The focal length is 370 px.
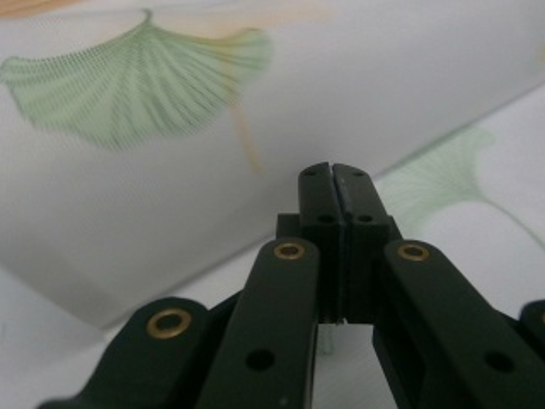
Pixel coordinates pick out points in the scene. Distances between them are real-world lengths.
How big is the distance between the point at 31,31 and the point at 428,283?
0.182m

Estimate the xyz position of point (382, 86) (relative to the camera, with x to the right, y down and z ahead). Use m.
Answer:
(0.045, -0.048, 0.147)

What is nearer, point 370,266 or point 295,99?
point 370,266

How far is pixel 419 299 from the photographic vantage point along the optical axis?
59 mm

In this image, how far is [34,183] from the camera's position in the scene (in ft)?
0.438

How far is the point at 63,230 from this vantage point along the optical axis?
0.130 meters

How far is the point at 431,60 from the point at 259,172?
89 mm

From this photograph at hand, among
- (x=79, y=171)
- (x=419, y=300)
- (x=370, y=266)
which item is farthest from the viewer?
(x=79, y=171)

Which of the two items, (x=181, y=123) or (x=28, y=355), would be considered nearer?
(x=28, y=355)

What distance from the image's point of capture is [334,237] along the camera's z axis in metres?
0.083

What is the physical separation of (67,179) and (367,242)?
10.7cm

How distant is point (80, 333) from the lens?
0.116 m

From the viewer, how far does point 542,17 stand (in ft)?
0.502

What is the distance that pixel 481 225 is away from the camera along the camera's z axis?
0.117 metres

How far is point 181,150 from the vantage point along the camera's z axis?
0.450 ft

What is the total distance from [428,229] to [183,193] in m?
0.085

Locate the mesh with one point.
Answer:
(157, 154)

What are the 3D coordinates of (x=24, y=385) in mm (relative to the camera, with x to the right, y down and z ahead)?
(-68, 50, 107)
